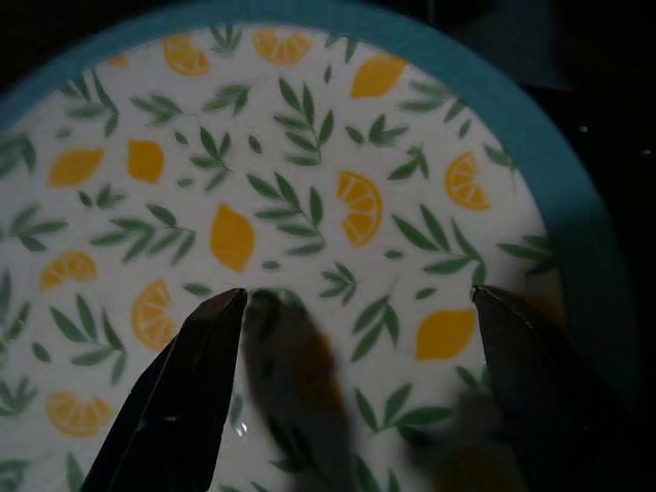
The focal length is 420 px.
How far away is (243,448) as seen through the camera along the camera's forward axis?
108 mm

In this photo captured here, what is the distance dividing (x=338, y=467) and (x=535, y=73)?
5.40 inches

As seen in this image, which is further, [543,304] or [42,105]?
[42,105]

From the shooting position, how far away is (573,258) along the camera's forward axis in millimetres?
113

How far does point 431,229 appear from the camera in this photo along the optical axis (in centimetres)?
12.2

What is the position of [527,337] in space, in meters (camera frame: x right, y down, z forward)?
(0.040, 0.020, 0.083)

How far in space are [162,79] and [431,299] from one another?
119 mm

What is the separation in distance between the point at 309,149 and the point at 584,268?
0.286 feet

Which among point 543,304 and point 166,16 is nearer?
point 543,304

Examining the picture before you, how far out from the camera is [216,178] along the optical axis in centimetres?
13.4

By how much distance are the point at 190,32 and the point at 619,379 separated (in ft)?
0.564

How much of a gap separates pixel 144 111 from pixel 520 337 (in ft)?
0.447

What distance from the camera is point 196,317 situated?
0.293 ft

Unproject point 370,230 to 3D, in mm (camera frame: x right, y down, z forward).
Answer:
(13, -3, 124)

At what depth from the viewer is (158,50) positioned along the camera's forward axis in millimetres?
151

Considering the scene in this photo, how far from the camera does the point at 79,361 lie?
118 millimetres

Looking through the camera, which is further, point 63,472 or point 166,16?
point 166,16

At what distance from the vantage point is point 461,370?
109 millimetres

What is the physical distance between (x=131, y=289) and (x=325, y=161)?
7.1 cm

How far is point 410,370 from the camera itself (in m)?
0.110

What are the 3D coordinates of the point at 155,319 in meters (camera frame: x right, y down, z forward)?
(-0.050, 0.023, 0.120)
